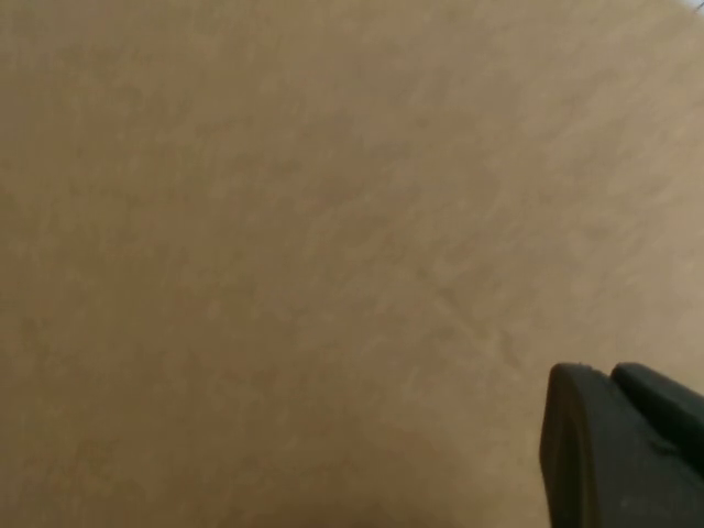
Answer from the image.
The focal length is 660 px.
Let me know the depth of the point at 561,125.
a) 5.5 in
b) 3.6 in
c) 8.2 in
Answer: c
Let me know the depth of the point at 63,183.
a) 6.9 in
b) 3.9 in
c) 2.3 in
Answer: a
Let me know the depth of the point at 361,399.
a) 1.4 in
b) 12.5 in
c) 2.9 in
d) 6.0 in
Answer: d
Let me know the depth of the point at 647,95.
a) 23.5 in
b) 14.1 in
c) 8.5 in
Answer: c
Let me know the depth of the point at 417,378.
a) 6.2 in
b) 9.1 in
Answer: a
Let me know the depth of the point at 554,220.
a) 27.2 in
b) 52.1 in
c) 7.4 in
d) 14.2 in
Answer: c
